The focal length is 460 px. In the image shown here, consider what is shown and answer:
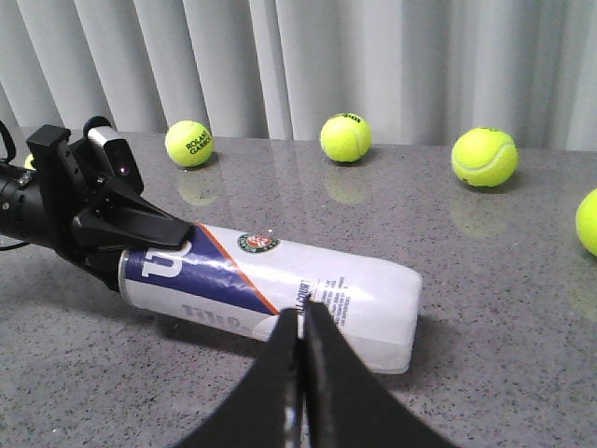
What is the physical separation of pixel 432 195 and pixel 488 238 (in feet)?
0.337

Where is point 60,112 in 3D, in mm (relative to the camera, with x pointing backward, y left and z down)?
(-928, 472, -202)

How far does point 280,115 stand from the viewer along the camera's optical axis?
71.8 centimetres

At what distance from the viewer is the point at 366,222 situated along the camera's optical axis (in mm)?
494

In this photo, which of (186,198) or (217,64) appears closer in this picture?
(186,198)

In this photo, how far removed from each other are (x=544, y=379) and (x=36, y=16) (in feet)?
3.059

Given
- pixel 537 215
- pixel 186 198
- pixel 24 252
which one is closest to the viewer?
pixel 537 215

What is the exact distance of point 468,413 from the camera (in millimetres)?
281

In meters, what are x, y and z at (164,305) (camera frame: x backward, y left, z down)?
(-0.332, 0.094, 0.066)

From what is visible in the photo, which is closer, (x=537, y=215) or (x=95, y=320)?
(x=95, y=320)

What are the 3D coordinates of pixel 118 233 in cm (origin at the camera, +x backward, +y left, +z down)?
(-32.5, 12.4, 1.4)

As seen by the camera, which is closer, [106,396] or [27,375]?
[106,396]

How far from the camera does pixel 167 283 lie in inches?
12.70

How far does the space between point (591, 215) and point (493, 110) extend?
0.263m

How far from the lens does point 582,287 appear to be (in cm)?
36.7

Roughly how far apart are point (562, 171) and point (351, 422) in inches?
22.77

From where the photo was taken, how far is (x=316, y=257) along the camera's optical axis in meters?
0.316

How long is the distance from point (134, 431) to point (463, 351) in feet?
0.742

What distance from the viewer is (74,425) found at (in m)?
0.307

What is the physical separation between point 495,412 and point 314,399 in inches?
9.53

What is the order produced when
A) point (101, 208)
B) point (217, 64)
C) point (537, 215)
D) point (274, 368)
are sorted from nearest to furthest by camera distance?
point (274, 368) < point (101, 208) < point (537, 215) < point (217, 64)

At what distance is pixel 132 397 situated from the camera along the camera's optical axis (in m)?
0.322

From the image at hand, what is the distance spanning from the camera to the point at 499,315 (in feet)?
1.153
